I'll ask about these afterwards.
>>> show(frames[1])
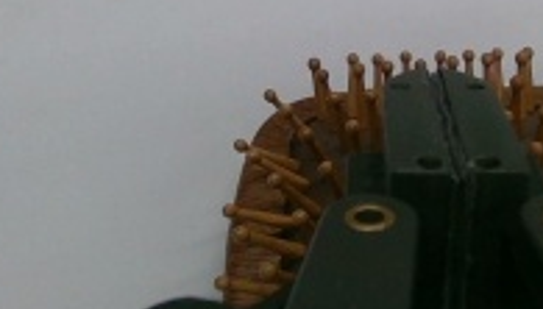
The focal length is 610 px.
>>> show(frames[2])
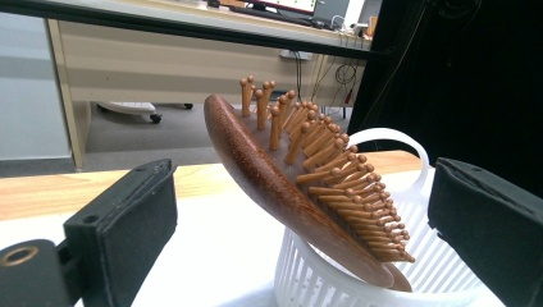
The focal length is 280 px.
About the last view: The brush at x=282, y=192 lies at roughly 8.5 cm from the camera.
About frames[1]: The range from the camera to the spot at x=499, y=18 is 18.8 cm.
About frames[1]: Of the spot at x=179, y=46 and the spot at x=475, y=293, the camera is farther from the spot at x=179, y=46.
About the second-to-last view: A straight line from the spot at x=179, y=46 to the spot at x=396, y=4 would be 7.3 cm long.
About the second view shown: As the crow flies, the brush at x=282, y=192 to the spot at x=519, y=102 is 135.1 cm.
